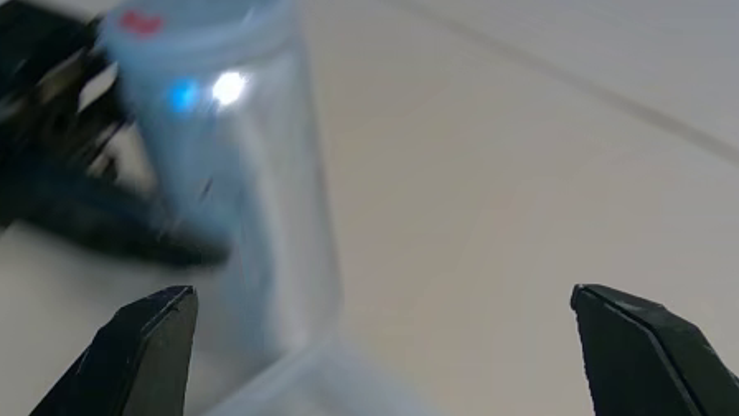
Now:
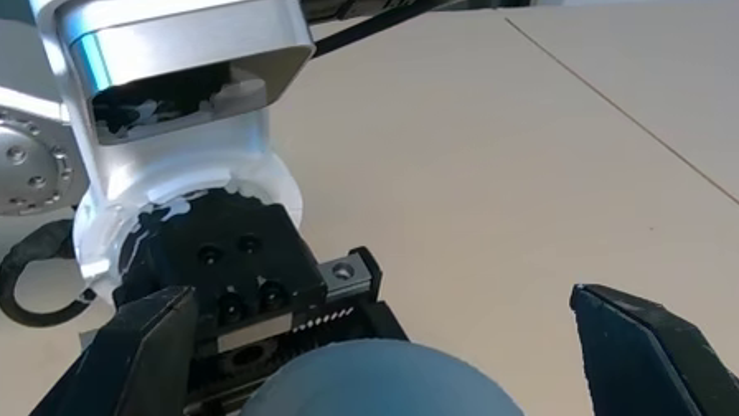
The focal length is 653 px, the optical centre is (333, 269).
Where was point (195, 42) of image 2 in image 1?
out of view
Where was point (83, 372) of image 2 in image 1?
on the gripper
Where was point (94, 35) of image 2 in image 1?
out of view
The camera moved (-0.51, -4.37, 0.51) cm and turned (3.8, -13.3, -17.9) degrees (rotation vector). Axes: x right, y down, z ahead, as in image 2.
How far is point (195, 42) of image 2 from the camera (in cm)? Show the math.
Match in image 1: out of view, so can't triangulate
Estimated depth ≈ 13.5 cm
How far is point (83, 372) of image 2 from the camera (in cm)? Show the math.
Match in image 1: it moves with the camera, so can't triangulate
Estimated depth ≈ 9.3 cm
